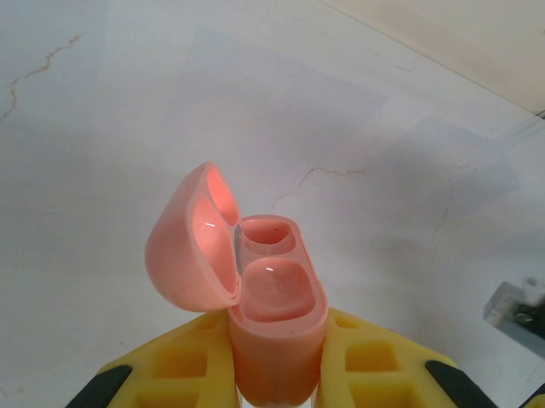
<question>Can you tell how far the open charging case seen at 272,285 is from the camera?
(A) 2 cm (B) 4 cm (C) 8 cm</question>
<answer>C</answer>
<question>Depth to the surface at 503,45, please.
(A) 32 cm (B) 111 cm (C) 60 cm (D) 17 cm</question>
<answer>C</answer>
<question>I'd like the distance from the camera to the surface at 136,45.
(A) 10 cm (B) 16 cm (C) 6 cm (D) 27 cm</question>
<answer>D</answer>
<question>Where along the depth axis is the surface at 454,161, counting from the camera?
(A) 45 cm (B) 23 cm</question>
<answer>A</answer>
<question>So how far is the open charging case seen at 272,285 from the surface at 454,161?
(A) 23 cm (B) 45 cm (C) 12 cm (D) 86 cm</question>
<answer>B</answer>
<question>How far is the surface at 422,81 from me, looking through this camera?
(A) 107 cm (B) 25 cm (C) 51 cm</question>
<answer>C</answer>
